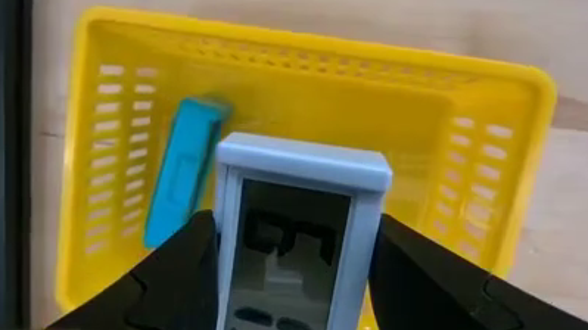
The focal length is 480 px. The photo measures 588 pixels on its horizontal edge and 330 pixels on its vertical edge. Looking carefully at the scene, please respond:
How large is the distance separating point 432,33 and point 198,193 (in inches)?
4.55

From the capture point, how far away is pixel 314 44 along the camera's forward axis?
0.149 meters

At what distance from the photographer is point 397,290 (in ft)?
0.281

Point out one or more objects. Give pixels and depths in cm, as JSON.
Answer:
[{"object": "teal stick", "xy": [183, 171], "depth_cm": 18.1}, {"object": "small white digital clock", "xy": [298, 289], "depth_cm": 9.8}, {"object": "yellow tray", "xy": [512, 171], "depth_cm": 15.8}]

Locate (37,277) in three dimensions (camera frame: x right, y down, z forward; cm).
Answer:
(-12.8, 5.6, 22.6)

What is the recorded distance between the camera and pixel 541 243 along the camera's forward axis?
212mm

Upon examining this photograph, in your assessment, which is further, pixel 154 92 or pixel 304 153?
pixel 154 92

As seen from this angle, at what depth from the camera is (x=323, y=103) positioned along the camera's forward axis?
0.206 m

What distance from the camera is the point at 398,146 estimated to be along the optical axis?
207mm

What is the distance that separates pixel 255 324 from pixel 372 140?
4.85 inches

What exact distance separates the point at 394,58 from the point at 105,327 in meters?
0.118

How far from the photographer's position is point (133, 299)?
0.211 ft

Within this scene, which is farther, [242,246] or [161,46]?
[161,46]

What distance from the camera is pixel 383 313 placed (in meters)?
0.092

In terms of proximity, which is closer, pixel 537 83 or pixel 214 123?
pixel 537 83

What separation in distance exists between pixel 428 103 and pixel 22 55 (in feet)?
0.589

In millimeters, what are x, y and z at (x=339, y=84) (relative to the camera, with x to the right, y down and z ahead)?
(19, -34, 204)

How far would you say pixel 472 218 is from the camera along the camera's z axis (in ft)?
0.582
